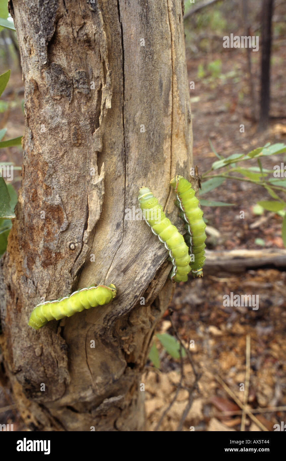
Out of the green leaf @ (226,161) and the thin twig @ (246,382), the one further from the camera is the thin twig.
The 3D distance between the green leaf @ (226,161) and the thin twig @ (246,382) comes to 0.35 meters.
